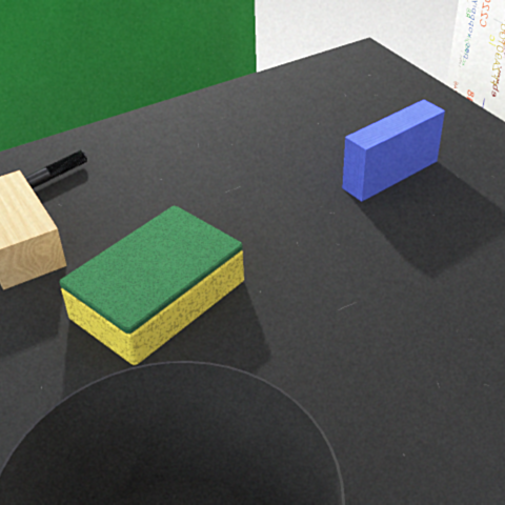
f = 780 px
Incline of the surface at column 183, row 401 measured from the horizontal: 83 deg
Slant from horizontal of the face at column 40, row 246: 90 deg
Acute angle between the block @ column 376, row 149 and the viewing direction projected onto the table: 54 deg
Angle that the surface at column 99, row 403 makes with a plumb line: 5 deg
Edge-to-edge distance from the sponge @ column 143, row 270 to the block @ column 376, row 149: 5.1 inches
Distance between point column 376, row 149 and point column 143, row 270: 8.2 inches
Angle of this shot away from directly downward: 49 deg
